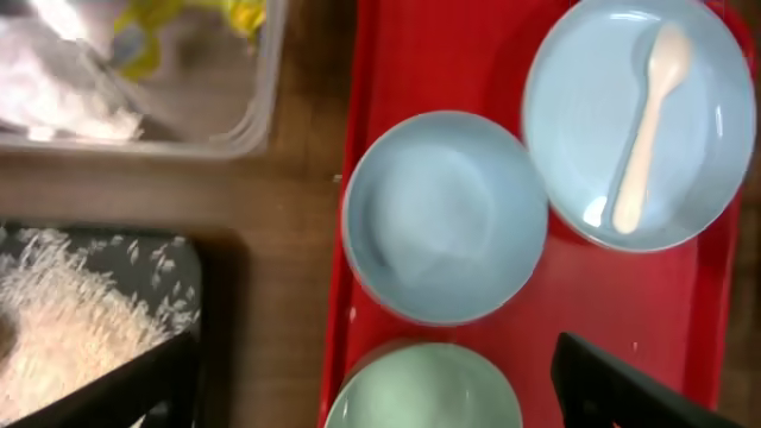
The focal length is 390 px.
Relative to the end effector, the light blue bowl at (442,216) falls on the right.
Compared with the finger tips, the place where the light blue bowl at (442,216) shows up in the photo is higher.
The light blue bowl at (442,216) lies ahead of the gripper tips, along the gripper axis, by 17 cm.
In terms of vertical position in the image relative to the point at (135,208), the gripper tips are further down.
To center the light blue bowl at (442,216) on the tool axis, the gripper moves 4 cm to the right and 5 cm down.
